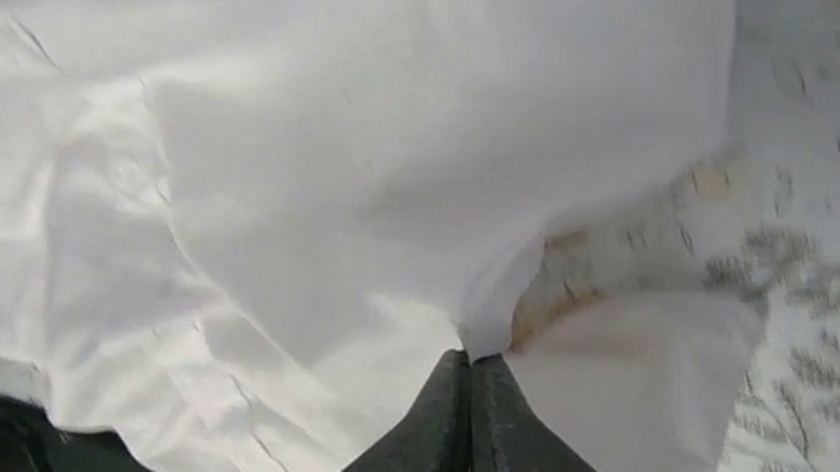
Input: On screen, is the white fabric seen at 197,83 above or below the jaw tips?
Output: above
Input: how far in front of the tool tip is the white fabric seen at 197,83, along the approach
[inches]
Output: 5.0
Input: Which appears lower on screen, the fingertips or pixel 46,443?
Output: pixel 46,443
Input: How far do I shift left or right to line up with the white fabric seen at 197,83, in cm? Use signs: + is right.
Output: -9.1
